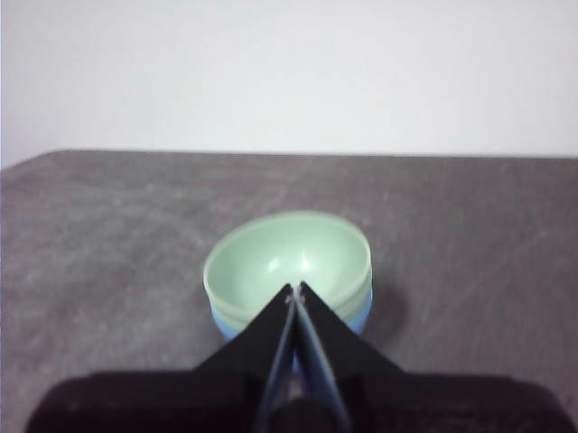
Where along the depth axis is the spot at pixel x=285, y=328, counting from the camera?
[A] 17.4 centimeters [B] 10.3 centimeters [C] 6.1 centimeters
[B] 10.3 centimeters
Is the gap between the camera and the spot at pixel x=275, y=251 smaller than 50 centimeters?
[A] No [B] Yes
[B] Yes
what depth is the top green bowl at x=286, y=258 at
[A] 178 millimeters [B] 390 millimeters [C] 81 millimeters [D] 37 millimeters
[B] 390 millimeters
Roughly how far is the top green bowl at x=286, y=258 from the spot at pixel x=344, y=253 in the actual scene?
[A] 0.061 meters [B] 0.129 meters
[A] 0.061 meters
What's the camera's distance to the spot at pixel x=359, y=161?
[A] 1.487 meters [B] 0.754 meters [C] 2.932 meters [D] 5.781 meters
[B] 0.754 meters
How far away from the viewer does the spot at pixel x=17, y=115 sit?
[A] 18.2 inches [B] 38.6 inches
[B] 38.6 inches
